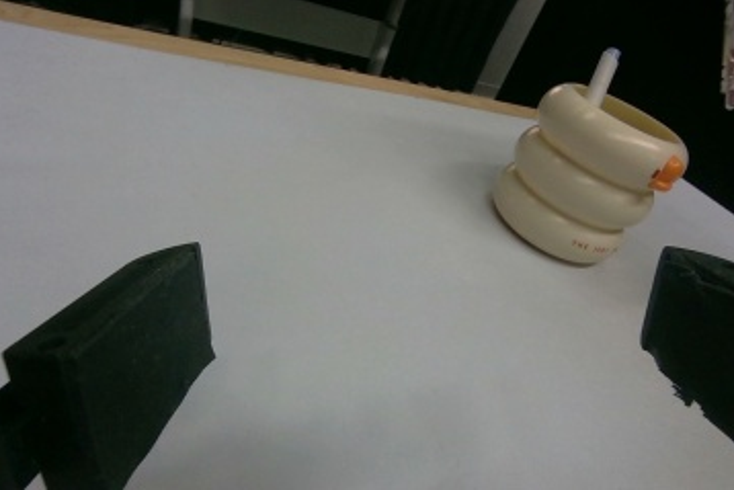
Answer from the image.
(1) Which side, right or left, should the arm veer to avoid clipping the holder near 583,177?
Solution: left
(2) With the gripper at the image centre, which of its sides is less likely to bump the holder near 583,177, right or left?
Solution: left
